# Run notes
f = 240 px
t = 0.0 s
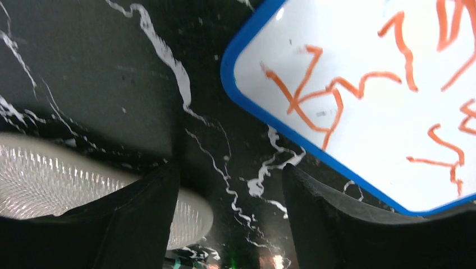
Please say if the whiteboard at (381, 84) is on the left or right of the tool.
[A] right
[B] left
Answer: [A]
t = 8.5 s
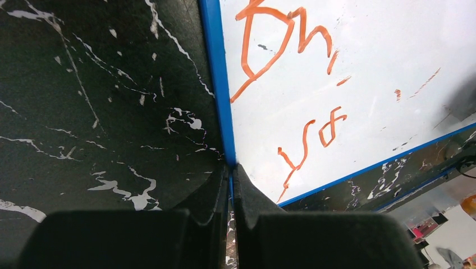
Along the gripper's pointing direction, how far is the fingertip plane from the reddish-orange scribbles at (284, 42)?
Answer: 1.4 cm
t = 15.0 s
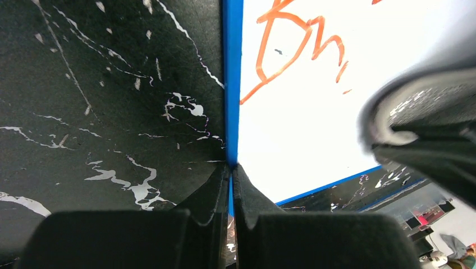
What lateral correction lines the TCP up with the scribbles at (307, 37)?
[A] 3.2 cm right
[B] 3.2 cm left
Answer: [A]
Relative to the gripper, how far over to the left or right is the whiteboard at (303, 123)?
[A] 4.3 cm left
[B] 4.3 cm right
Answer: [B]
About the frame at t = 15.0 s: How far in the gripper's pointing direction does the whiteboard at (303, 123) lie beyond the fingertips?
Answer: 1.4 cm
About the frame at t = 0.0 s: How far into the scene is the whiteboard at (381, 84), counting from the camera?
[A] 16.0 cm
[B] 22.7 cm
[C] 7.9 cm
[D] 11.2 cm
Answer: [D]
